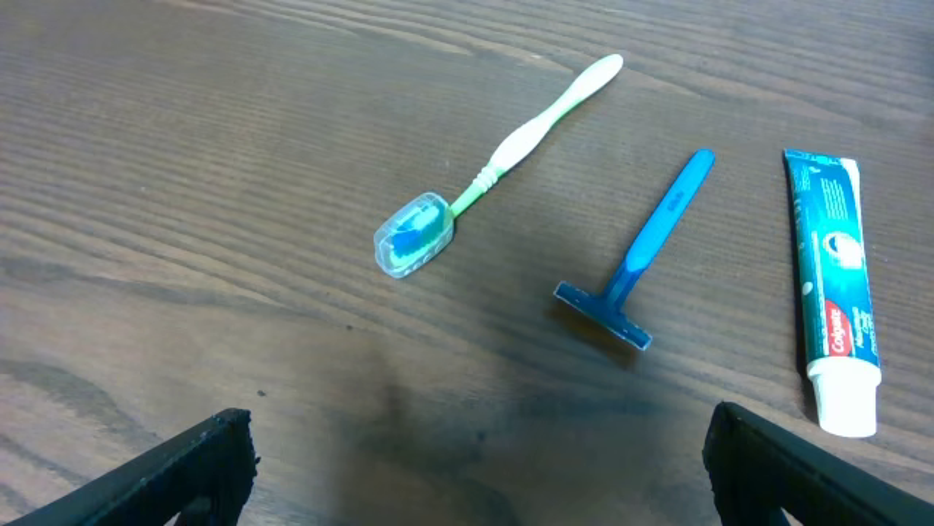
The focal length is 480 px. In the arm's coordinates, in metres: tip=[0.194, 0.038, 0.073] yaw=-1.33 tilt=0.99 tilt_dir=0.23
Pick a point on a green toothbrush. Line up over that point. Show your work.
Green toothbrush: pixel (413, 234)
Where the gripper would land: (462, 481)
Gap right in the picture ≈ -0.022 m
Gap up in the picture ≈ 0.091 m
Picture right, in the arm's axes = (cos(yaw), sin(yaw)) = (cos(-1.33), sin(-1.33)) = (0.238, -0.971)
Picture up, in the arm's axes = (-sin(yaw), cos(yaw)) = (0.971, 0.238)
Move = gap right × picture right + gap up × picture up = -0.022 × (0.238, -0.971) + 0.091 × (0.971, 0.238) = (0.083, 0.043) m
Target = tip + move = (0.194, 0.038) + (0.083, 0.043) = (0.277, 0.081) m
Distance to move = √(0.083² + 0.043²) = 0.093 m
Lined up before the move (within 0.02 m)? 0.093 ≥ 0.02, so no
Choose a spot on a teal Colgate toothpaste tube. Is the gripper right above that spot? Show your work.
Teal Colgate toothpaste tube: pixel (844, 373)
Where the gripper would land: (462, 481)
Gap right in the picture ≈ 0.137 m
Gap up in the picture ≈ 0.034 m
Picture right, in the arm's axes = (cos(yaw), sin(yaw)) = (cos(-1.33), sin(-1.33)) = (0.238, -0.971)
Picture up, in the arm's axes = (-sin(yaw), cos(yaw)) = (0.971, 0.238)
Move = gap right × picture right + gap up × picture up = 0.137 × (0.238, -0.971) + 0.034 × (0.971, 0.238) = (0.066, -0.125) m
Target = tip + move = (0.194, 0.038) + (0.066, -0.125) = (0.260, -0.087) m
Distance to move = √(0.066² + (-0.125)²) = 0.141 m
Lined up (within 0.02 m)? 0.141 ≥ 0.02, so no
